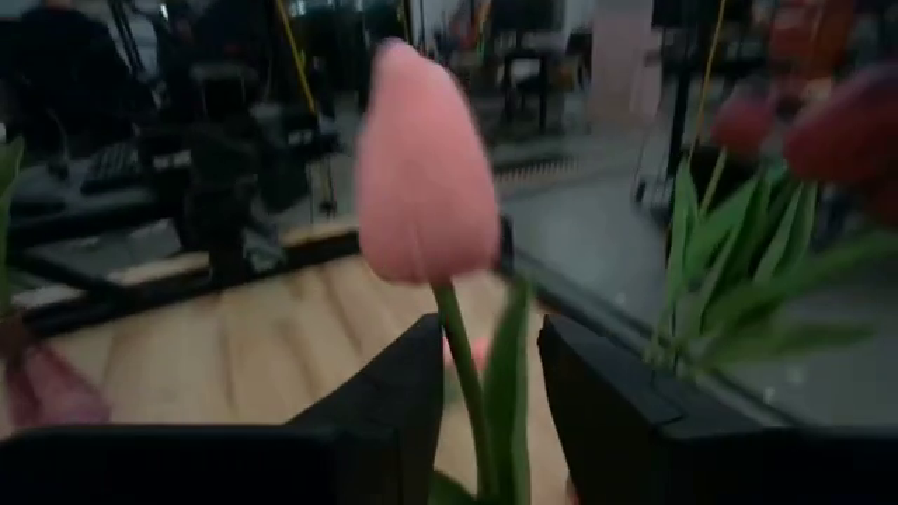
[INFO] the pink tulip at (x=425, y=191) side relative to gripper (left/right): left
